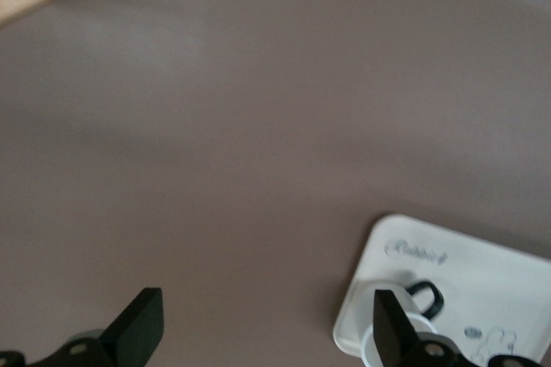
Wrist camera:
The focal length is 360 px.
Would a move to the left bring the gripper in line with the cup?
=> No.
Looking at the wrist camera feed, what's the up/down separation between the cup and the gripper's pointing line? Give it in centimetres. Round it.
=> 13 down
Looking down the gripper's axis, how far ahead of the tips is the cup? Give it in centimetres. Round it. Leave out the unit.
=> 24
